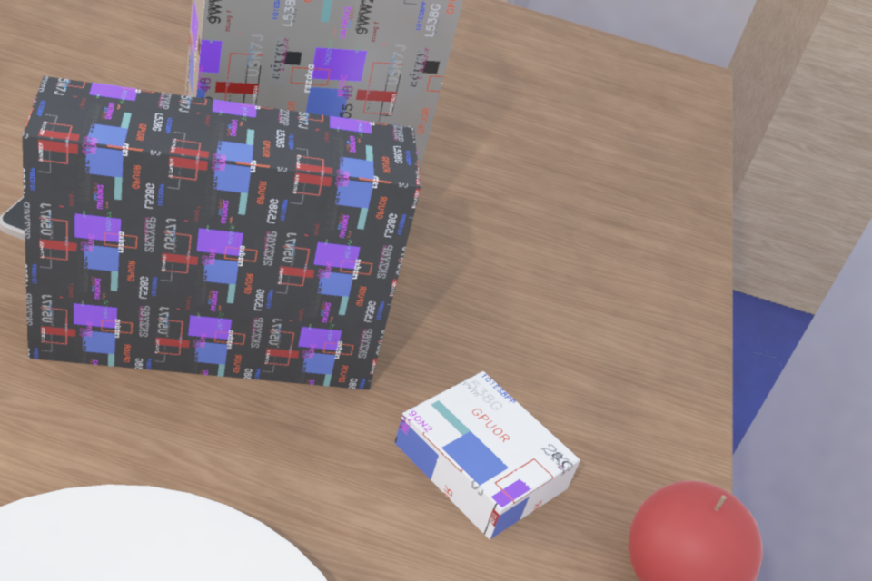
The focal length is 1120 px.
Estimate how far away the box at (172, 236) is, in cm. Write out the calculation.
Real size ≈ 20.6 cm
Opposite edges: (24, 215), (399, 268)
Size in the image = √((399 − 24)² + (268 − 215)²) = 379 px
Depth = focal length × real size ÷ size in the image = 1120 × 20.6 ÷ 379 = 60.9 cm
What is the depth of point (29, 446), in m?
0.62
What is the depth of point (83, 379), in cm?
66.5
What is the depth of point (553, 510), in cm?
66.7
